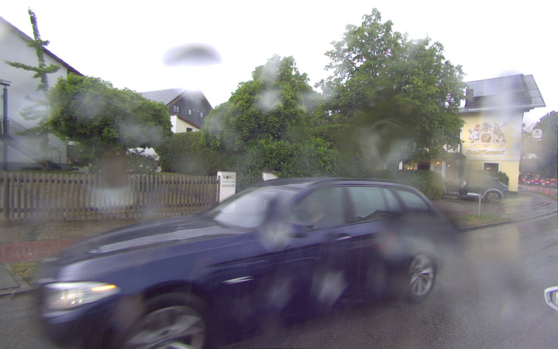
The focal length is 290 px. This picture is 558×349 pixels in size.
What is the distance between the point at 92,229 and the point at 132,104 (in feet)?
17.2

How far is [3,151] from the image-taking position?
15.1 metres

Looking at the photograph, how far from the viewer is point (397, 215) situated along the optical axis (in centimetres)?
407

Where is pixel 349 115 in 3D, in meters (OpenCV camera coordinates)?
(3.25, -2.78, 13.57)

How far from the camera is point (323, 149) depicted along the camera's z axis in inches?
443

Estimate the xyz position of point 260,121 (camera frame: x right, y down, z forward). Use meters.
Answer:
(-0.68, -1.75, 9.53)

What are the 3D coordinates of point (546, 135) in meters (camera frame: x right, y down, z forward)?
(62.54, -9.42, 67.42)

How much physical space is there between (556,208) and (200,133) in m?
17.4

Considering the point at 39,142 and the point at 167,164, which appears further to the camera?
the point at 167,164

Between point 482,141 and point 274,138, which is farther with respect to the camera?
point 482,141

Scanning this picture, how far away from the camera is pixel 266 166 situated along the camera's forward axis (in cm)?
969

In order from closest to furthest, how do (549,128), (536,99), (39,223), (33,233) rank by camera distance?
(33,233) < (39,223) < (536,99) < (549,128)

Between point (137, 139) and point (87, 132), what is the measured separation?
2143 mm

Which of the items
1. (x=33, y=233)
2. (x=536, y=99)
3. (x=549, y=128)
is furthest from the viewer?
(x=549, y=128)

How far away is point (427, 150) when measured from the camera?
1340 cm

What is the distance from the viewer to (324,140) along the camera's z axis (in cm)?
1189

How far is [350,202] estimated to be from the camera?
366 centimetres

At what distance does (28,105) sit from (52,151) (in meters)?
4.65

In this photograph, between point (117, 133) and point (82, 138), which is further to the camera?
point (82, 138)

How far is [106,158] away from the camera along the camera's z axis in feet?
40.9

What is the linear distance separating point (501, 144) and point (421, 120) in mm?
15619

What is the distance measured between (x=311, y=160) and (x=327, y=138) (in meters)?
2.45

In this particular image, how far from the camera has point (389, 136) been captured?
16.0 meters
